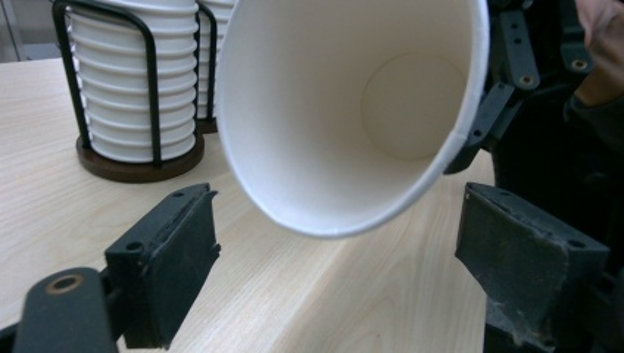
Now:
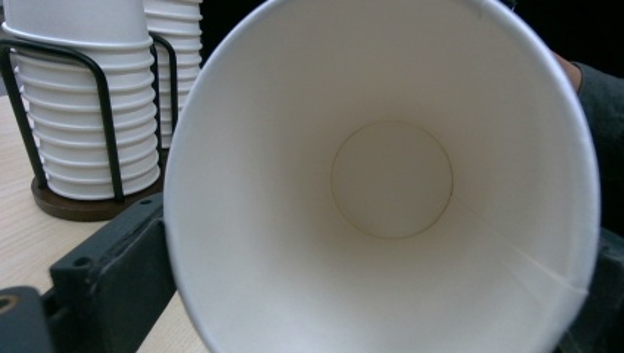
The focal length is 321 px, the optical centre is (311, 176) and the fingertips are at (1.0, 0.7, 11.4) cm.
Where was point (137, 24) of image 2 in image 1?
out of view
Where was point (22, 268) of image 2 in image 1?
[70, 220]
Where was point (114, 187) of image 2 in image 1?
[153, 151]
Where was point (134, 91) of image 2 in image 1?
[178, 57]
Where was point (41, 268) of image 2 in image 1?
[87, 222]
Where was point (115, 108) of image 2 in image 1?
[160, 72]
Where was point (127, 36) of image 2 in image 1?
[176, 0]
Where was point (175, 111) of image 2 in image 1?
[212, 81]
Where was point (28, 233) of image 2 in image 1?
[73, 189]
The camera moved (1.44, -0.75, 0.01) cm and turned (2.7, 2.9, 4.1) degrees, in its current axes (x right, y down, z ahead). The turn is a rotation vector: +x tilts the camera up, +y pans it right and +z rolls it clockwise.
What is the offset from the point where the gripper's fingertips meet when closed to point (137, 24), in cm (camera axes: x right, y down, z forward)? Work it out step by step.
Same point in image 1: out of view, so can't triangulate
Depth by eye ≈ 22.8 cm
Right of the camera ≈ -12.5 cm
Down from the camera ≈ -11.0 cm
Offset = (right, down, depth) - fingertips = (-12.5, -11.0, 22.8) - (1.0, 0.7, 11.4) = (-13.5, -11.7, 11.4) cm
If I closed now, would that point be between the fingertips? no
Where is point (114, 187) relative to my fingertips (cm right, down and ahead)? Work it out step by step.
Same point in image 1: (153, 151)
Lens distortion: small
Corrected for the turn = (153, 151) rotated by (-2.7, -2.9, -4.1) degrees = (132, 178)
Shift in x = 132 - 114 = 18 px
Pixels from centre = 132 - 311 = -179 px
Depth = (focal length * move right - pixels from centre * move ahead) / shift = (321 * 1.44 - (-179) * 0.01) / 18 = (462.24 - (-1.79)) / 18 = 464.03 / 18 = 25.8 cm
Right of the camera ≈ -16.1 cm
Down from the camera ≈ 0.9 cm
Offset = (right, down, depth) - fingertips = (-16.1, 0.9, 25.8) - (1.0, 0.7, 11.4) = (-17.1, 0.2, 14.4) cm
If I closed now, would that point be between the fingertips? no
